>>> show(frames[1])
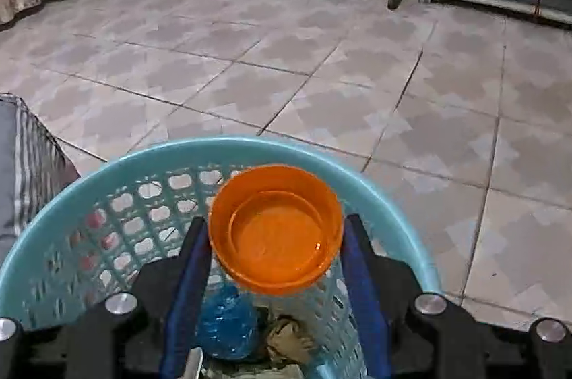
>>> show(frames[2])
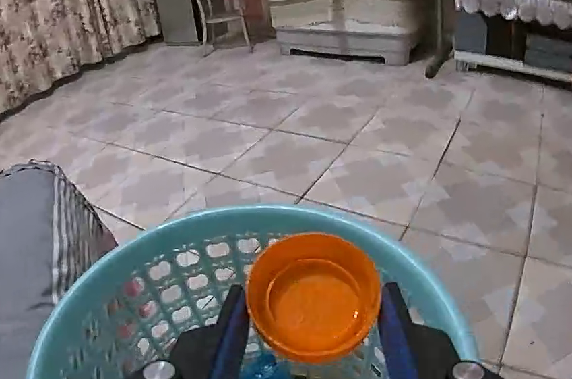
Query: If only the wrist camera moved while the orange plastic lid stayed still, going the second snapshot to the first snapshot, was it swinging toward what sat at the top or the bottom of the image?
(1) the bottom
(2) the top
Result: 1
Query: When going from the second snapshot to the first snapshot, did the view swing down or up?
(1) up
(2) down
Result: 2
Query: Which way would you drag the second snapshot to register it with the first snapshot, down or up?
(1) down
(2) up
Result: 2
